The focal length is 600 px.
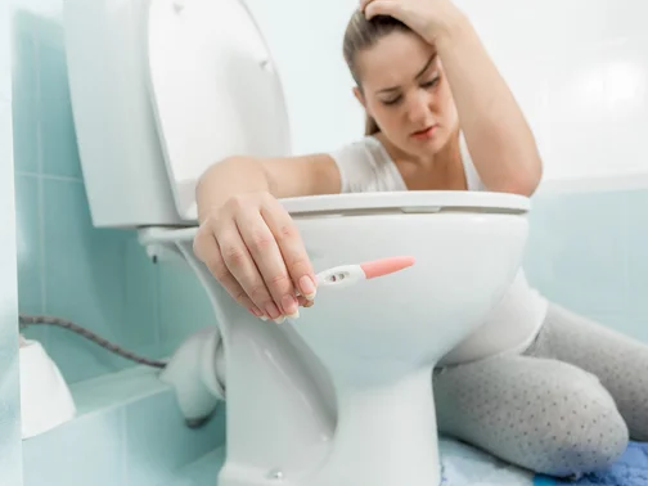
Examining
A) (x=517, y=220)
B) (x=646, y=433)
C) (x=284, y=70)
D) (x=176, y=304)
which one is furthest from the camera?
(x=284, y=70)

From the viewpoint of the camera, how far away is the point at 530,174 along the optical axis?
2.54ft

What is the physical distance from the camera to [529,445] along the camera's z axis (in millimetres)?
732

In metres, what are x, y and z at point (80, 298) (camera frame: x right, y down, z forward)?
(-0.39, 0.09, 0.97)

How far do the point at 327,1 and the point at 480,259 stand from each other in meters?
0.98

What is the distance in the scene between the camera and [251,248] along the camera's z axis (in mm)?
425

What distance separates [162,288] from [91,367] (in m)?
0.21

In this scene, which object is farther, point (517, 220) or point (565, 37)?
point (565, 37)

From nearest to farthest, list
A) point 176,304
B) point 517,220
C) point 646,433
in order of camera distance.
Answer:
point 517,220, point 646,433, point 176,304

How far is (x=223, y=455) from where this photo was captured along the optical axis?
37.2 inches

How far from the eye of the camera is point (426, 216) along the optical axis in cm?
57

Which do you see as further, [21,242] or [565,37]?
[565,37]

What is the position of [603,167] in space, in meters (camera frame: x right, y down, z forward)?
(0.58, -0.15, 1.21)

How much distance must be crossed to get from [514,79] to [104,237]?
2.91 feet

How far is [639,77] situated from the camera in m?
1.19

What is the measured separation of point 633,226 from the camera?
114 cm

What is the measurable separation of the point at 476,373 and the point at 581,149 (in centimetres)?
65

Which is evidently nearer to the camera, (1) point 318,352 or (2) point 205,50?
(1) point 318,352

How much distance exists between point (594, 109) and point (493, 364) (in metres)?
0.69

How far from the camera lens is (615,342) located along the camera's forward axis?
88 cm

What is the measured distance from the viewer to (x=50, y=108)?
952mm

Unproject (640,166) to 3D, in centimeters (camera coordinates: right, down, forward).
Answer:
(64, -15, 118)

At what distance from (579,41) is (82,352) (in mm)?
1127
